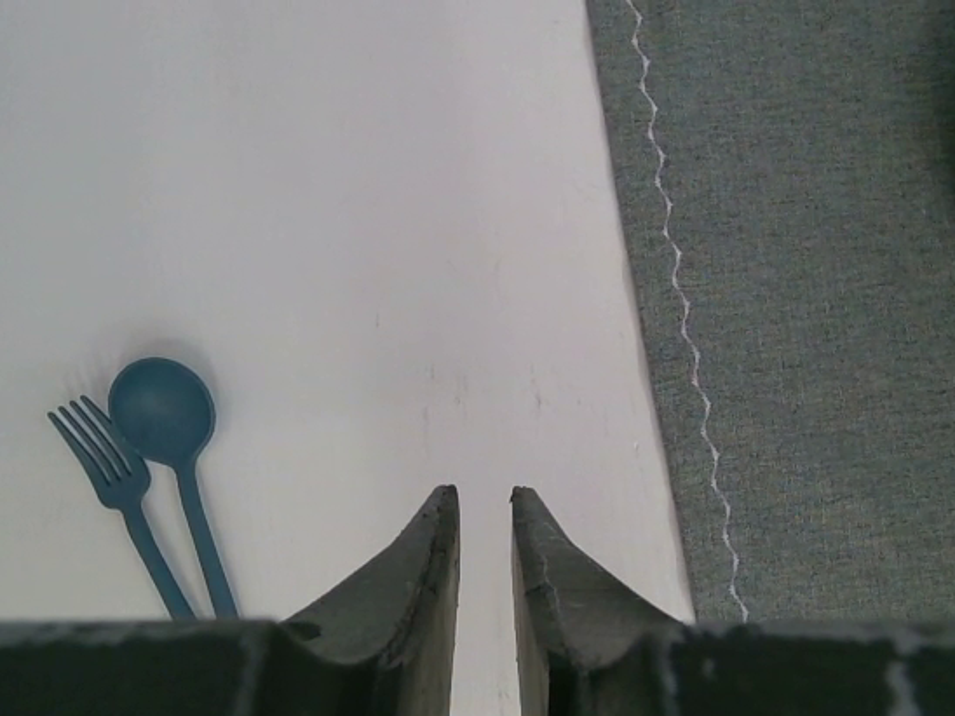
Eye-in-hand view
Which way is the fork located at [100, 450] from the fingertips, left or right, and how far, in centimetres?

left 16 centimetres

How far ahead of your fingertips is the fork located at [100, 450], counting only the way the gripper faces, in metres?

0.09 metres

